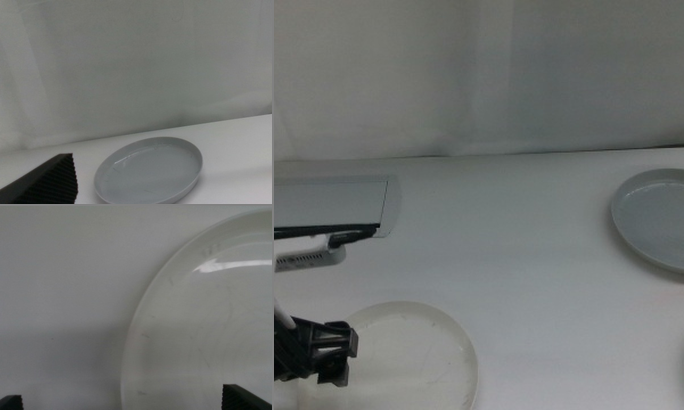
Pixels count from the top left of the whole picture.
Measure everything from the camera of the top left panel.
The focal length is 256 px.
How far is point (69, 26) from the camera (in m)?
0.52
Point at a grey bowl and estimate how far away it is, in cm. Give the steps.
Location: (151, 170)
Edge pixels: (97, 170), (201, 170)
Size in the image = 201 - 97 = 104 px
Real size: about 18.4 cm
Distance from the camera = focal length * real size / size in the image = 256 * 18.4 / 104 = 45.3 cm
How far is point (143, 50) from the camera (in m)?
0.55
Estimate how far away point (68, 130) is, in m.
0.61
